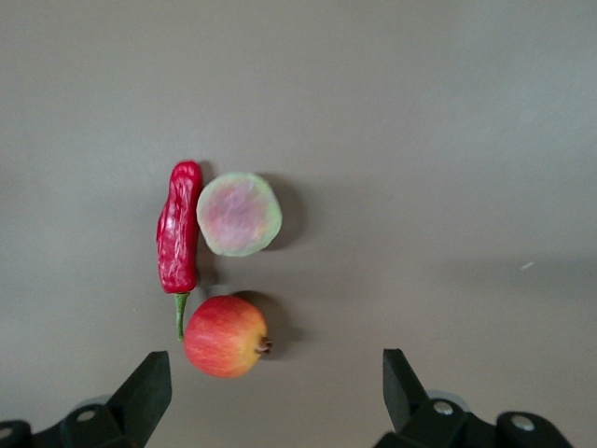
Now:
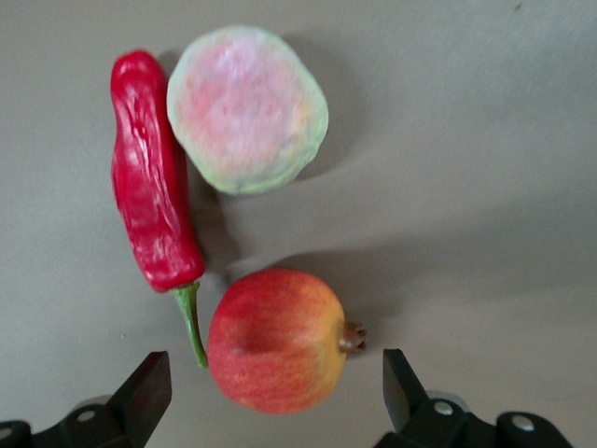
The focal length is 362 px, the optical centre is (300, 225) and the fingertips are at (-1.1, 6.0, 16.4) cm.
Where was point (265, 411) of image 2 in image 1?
[206, 371]
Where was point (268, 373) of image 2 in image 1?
[212, 352]
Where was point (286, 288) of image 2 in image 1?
[235, 310]
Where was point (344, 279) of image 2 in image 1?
[273, 312]
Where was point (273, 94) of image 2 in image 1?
[248, 219]
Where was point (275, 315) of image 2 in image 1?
[224, 323]
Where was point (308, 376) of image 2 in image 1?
[232, 359]
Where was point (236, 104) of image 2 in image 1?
[229, 219]
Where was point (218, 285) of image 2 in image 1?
[201, 295]
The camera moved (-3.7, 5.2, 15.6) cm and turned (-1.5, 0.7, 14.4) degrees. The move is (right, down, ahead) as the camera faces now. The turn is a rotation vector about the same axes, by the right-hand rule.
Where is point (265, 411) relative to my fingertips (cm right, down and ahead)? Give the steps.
Same point in image 1: (206, 371)
Lens distortion: small
Corrected for the turn = (206, 371) rotated by (1.5, -0.7, -14.4) degrees = (240, 380)
Disparity in y = 380 - 411 = -31 px
Pixels from centre = 380 - 225 = 155 px
Depth = (focal length × move down - pixels from centre × move ahead) / disparity = (362 × 5.2 - 155 × 15.6) / (-31) = (1882.4 - 2418) / (-31) = -535.6 / (-31) = 17.3 cm
Right of the camera = (x - centre x) × depth / focal length = (265 - 300) × 17.3 / 362 = -1.7 cm
Down from the camera = (y - centre y) × depth / focal length = (411 - 225) × 17.3 / 362 = 8.9 cm
Offset = (right, down, depth) - fingertips = (-1.7, 8.9, 17.3) - (-1.1, 6.0, 16.4) = (-0.6, 2.9, 0.9) cm
Between the fingers? no
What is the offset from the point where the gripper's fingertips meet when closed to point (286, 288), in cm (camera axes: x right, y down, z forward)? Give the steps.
Same point in image 1: (235, 310)
Lens distortion: small
Corrected for the turn = (235, 310) rotated by (1.5, -0.7, -14.4) degrees = (253, 314)
Disparity in x = 253 - 286 = -33 px
Pixels from centre = 253 - 300 = -47 px
Depth = (focal length × move right - pixels from centre × move ahead) / disparity = (362 × (-3.7) - (-47) × 15.6) / (-33) = (-1339.4 - (-733.2)) / (-33) = -606.2 / (-33) = 18.4 cm
Right of the camera = (x - centre x) × depth / focal length = (286 - 300) × 18.4 / 362 = -0.7 cm
Down from the camera = (y - centre y) × depth / focal length = (288 - 225) × 18.4 / 362 = 3.2 cm
Offset = (right, down, depth) - fingertips = (-0.7, 3.2, 18.4) - (-1.1, 6.0, 16.4) = (0.4, -2.8, 2.0) cm
Between the fingers? no
